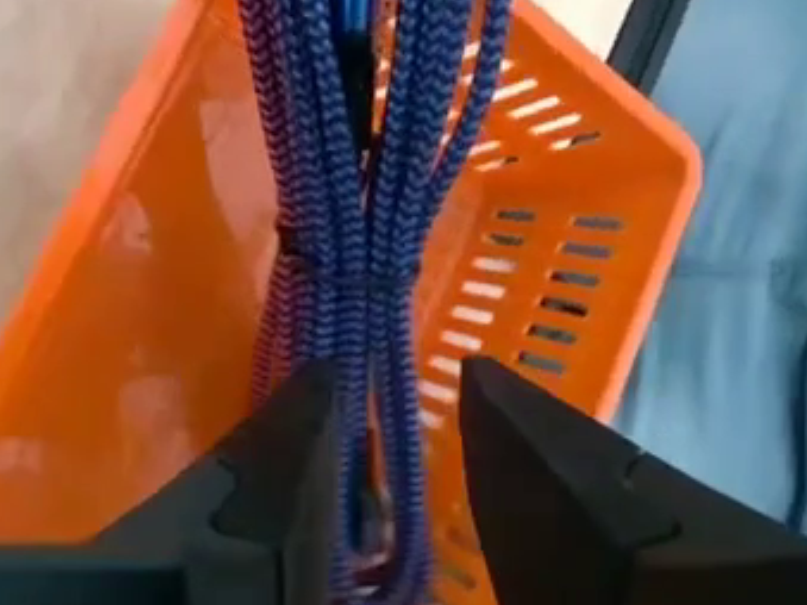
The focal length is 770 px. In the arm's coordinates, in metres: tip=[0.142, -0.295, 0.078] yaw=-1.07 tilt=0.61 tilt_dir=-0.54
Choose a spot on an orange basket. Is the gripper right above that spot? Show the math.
Orange basket: at (139, 303)
Spot straight below the gripper: (186, 324)
Offset right in the image ≈ -0.011 m
Offset up in the image ≈ 0.006 m
Image right, in the arm's axes = (cos(yaw), sin(yaw)) = (cos(-1.07), sin(-1.07)) = (0.480, -0.877)
Image up, in the arm's axes = (-sin(yaw), cos(yaw)) = (0.877, 0.480)
Move = offset right × image right + offset up × image up = -0.011 × (0.480, -0.877) + 0.006 × (0.877, 0.480) = (0.000, 0.013) m
Target = tip + move = (0.142, -0.295) + (0.000, 0.013) = (0.142, -0.282) m
Length of the move = √(0.000² + 0.013²) = 0.013 m
Lined up (within 0.02 m)? 0.013 < 0.02, so yes
